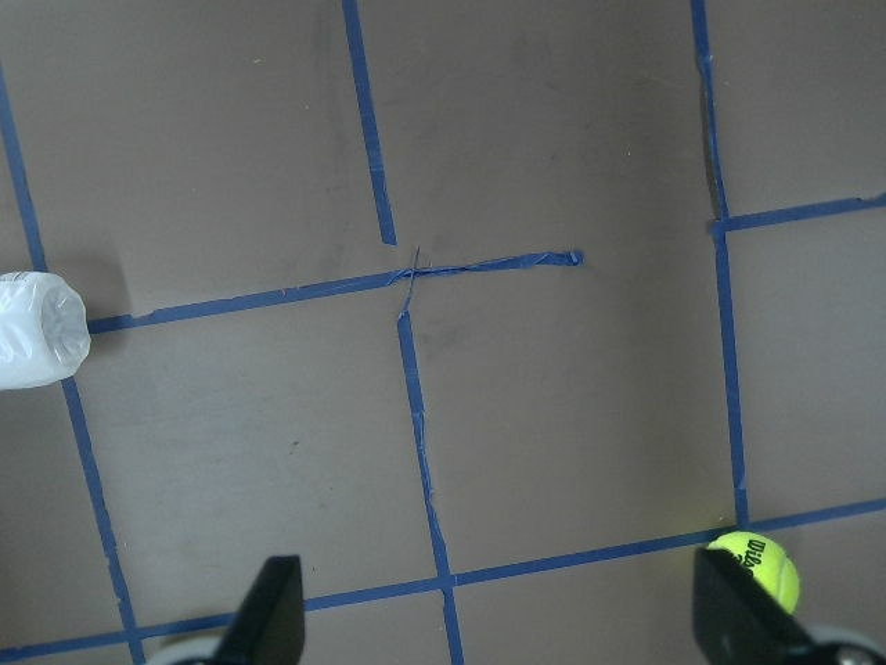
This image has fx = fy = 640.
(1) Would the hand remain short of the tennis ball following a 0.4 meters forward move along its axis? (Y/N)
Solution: N
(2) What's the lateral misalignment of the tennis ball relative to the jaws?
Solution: Right by 0.209 meters
